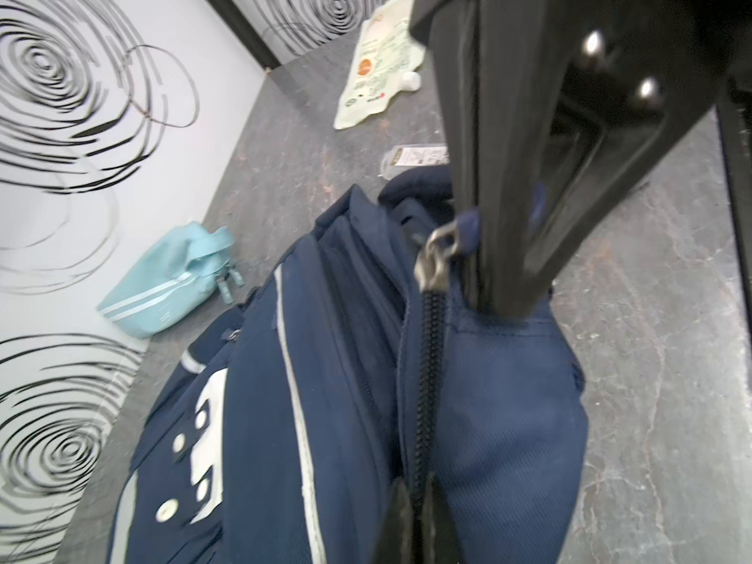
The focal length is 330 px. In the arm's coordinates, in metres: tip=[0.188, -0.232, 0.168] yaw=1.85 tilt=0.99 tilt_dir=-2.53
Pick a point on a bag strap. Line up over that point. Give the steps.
Bag strap: pixel (211, 244)
Going straight down, the gripper lands at: (522, 481)
Error right in the image: about -0.350 m
Error up in the image: about 0.260 m
Image right, in the arm's axes = (cos(yaw), sin(yaw)) = (cos(1.85), sin(1.85)) = (-0.276, 0.961)
Image up, in the arm's axes = (-sin(yaw), cos(yaw)) = (-0.961, -0.276)
Move = error right * image right + error up * image up = -0.350 * (-0.276, 0.961) + 0.260 * (-0.961, -0.276) = (-0.153, -0.408) m
New position = tip + move = (0.188, -0.232) + (-0.153, -0.408) = (0.035, -0.640) m
Distance to move = sqrt((-0.153)^2 + (-0.408)^2) = 0.436 m
Lined up before the move (within 0.02 m)? 0.436 >= 0.02, so no
